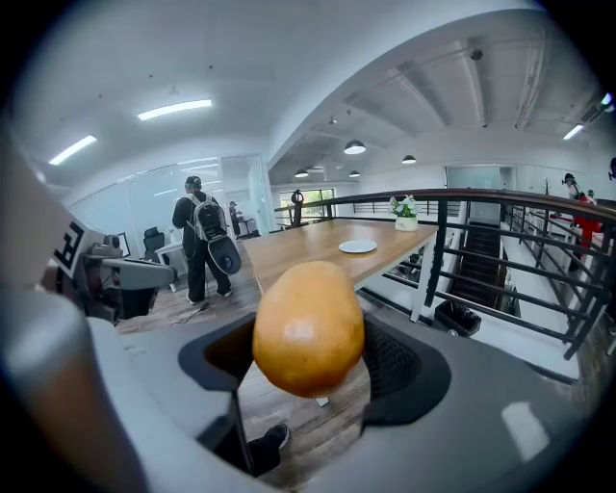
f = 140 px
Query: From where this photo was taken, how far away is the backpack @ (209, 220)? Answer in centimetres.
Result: 128.8 centimetres.
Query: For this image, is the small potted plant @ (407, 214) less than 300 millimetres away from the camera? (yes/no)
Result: No.
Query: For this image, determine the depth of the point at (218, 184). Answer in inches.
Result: 114.2 inches.
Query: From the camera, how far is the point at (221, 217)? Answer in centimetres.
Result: 142.5 centimetres.
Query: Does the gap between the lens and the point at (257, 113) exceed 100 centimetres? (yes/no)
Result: Yes.
